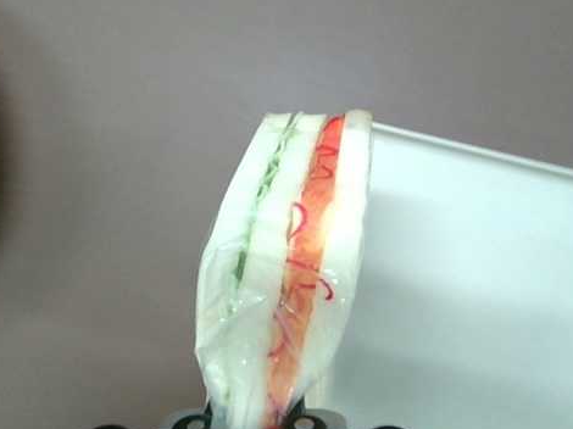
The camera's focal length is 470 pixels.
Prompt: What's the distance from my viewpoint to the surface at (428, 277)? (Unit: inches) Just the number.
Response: 13.4

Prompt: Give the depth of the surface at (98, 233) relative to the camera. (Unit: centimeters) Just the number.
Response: 36.8

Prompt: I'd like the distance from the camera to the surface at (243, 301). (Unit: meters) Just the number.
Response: 0.136

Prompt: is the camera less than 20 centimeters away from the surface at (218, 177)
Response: No.

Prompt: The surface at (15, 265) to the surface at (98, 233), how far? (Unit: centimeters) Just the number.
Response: 7.4

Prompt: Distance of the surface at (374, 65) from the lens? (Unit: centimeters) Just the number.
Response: 33.8

